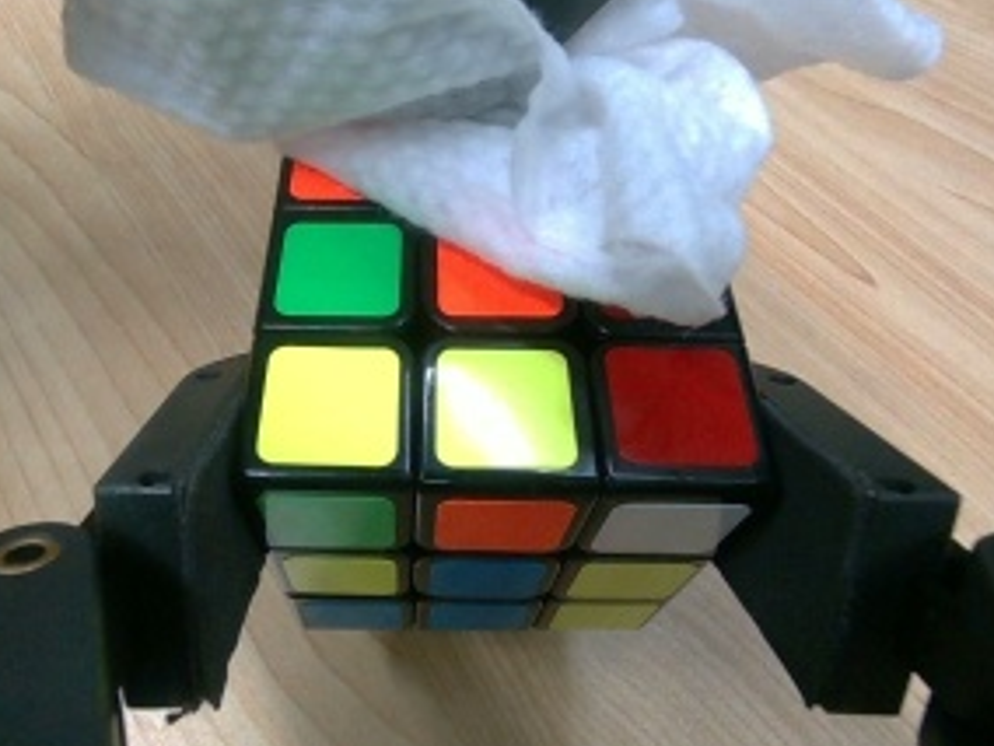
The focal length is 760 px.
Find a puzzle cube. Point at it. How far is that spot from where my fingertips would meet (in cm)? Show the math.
Where the fingertips would meet: pixel (468, 422), depth ≈ 11.2 cm
Puzzle cube: pixel (505, 408), depth ≈ 7.1 cm
Forward = object depth - fingertip depth = 7.1 - 11.2 = -4.1 cm
Right of the fingertips ≈ 0.0 cm
Down from the fingertips ≈ -0.4 cm
Straight-line distance = √(forward² + right² + down²) = √((-4.1)² + 0.0² + (-0.4)²) = 4.1 cm
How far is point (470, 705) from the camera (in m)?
0.140
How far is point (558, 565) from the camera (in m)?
0.084
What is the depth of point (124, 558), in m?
0.063
